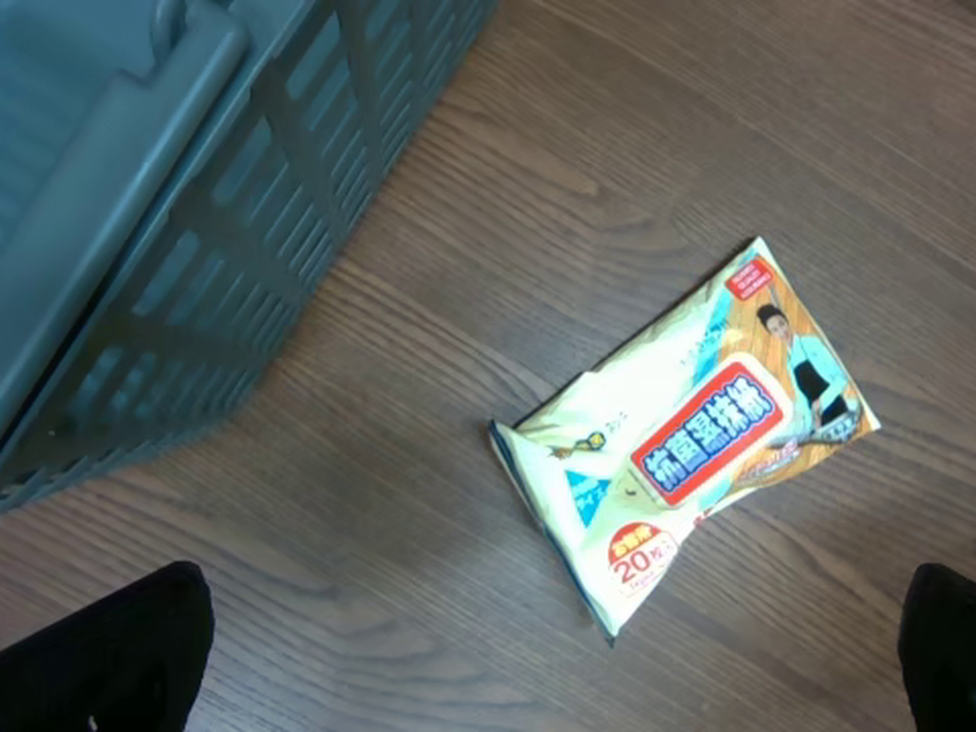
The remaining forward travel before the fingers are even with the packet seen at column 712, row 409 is 25.0 centimeters.
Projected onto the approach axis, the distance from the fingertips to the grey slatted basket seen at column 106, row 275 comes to 6.6 centimeters.
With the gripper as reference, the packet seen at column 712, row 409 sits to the right.
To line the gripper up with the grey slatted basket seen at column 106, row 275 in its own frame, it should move 9.4 centimeters left and 2.8 centimeters up.
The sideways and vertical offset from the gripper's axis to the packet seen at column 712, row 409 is 9.4 centimeters right and 11.0 centimeters down.
